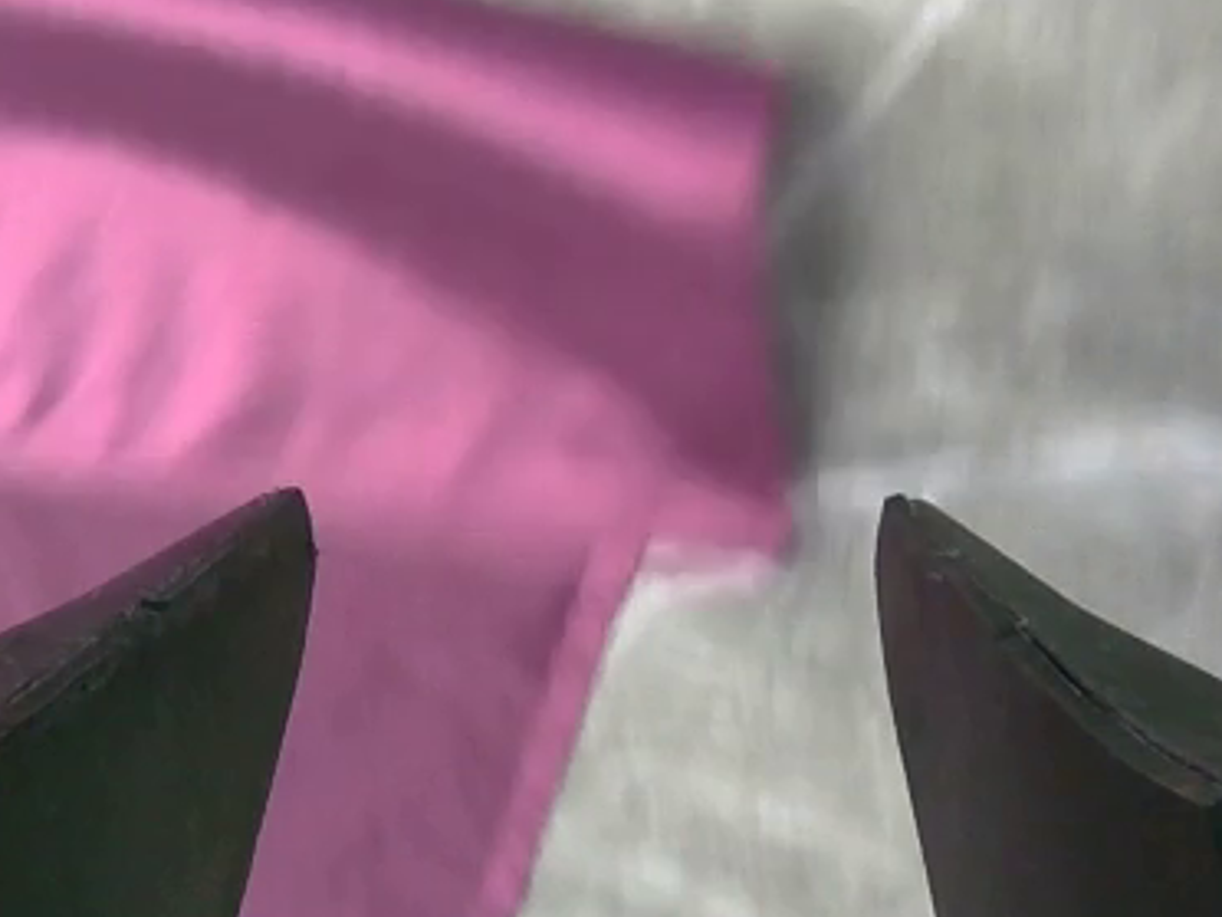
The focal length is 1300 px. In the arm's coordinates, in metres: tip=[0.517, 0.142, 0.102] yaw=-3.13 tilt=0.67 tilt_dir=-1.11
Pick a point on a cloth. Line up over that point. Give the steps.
Cloth: pixel (4, 241)
Where the gripper would land: (760, 349)
Offset right in the picture ≈ -0.163 m
Offset up in the picture ≈ 0.010 m
Picture right, in the arm's axes = (cos(yaw), sin(yaw)) = (cos(-3.13), sin(-3.13)) = (-1.000, -0.012)
Picture up, in the arm's axes = (-sin(yaw), cos(yaw)) = (0.012, -1.000)
Move = offset right × picture right + offset up × picture up = -0.163 × (-1.000, -0.012) + 0.010 × (0.012, -1.000) = (0.163, -0.008) m
Target = tip + move = (0.517, 0.142) + (0.163, -0.008) = (0.680, 0.134) m
Distance to move = √(0.163² + (-0.008)²) = 0.163 m
Lined up before moving (within 0.02 m)? 0.163 ≥ 0.02, so no
